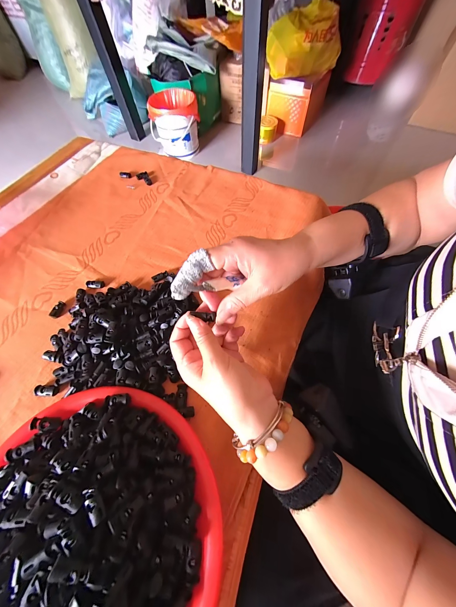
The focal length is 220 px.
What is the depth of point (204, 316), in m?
0.23
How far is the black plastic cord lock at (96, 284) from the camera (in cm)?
36.2
